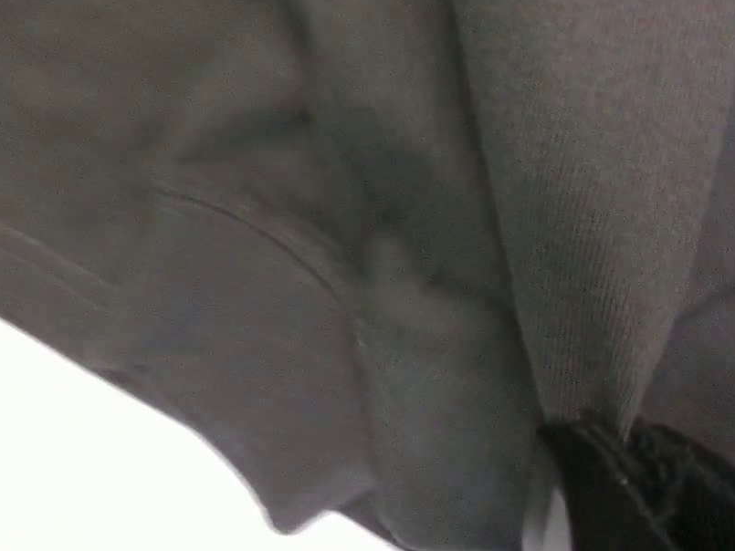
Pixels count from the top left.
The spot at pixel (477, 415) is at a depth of 199mm.
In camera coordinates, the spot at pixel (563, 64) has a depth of 155mm.
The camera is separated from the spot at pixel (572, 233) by 150mm.
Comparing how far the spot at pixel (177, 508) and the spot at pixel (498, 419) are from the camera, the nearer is the spot at pixel (498, 419).
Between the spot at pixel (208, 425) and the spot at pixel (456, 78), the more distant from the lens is the spot at pixel (208, 425).
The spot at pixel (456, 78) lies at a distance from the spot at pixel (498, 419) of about 79mm.
